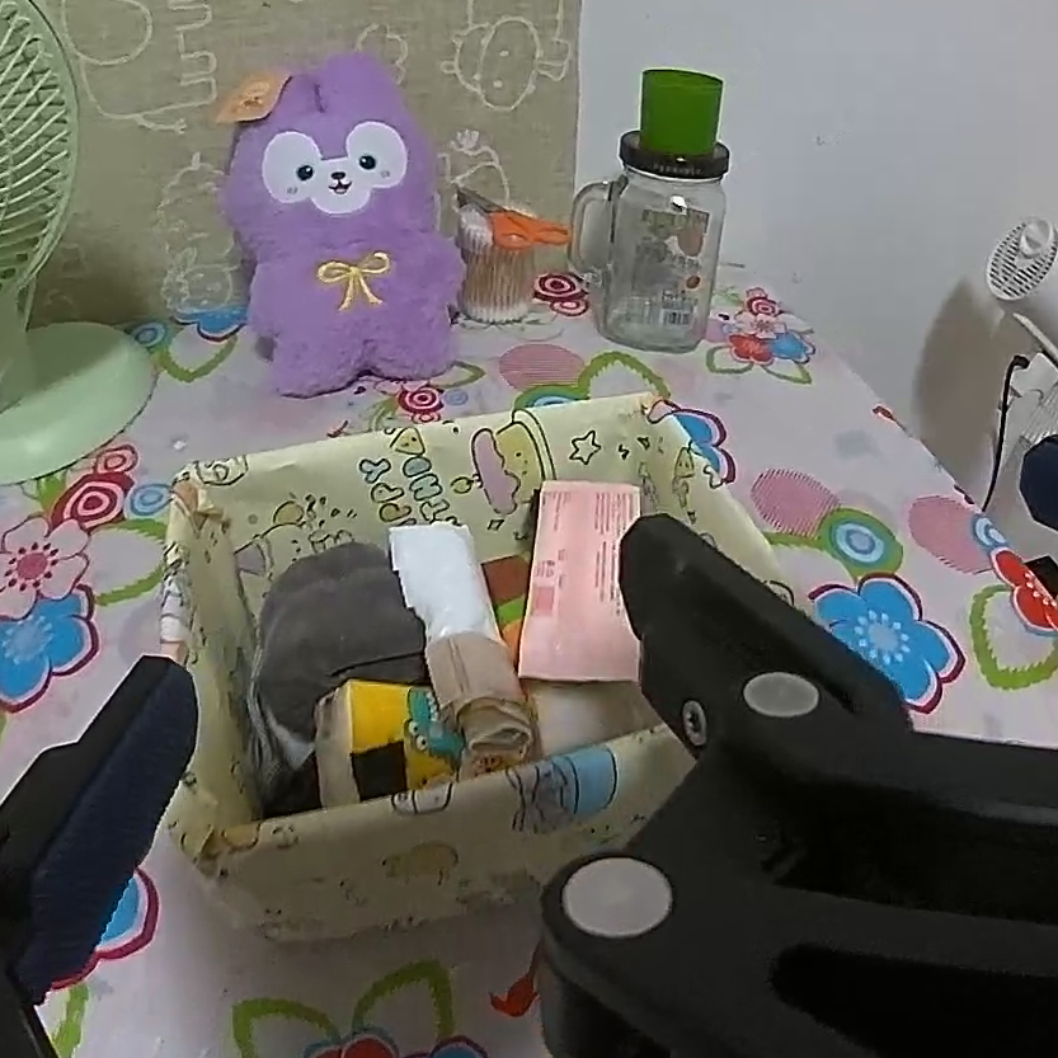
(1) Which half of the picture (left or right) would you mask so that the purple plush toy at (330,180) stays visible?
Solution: right
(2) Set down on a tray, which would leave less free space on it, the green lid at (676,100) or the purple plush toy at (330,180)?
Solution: the purple plush toy
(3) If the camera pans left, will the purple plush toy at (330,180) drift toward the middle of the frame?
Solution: yes
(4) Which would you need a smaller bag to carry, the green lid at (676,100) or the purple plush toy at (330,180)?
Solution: the green lid
